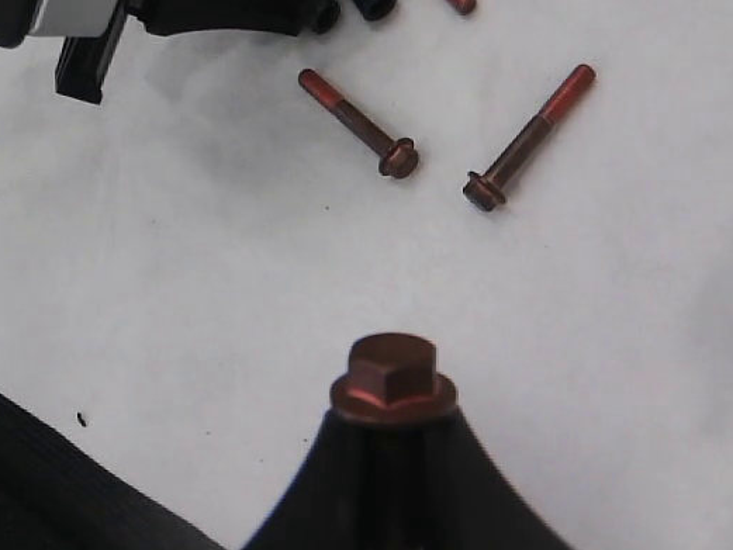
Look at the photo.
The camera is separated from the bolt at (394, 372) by 0.100 metres.
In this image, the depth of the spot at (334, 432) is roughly 0.105 metres.
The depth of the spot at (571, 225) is 0.290 metres.
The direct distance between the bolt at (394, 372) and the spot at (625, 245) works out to 0.211 metres.
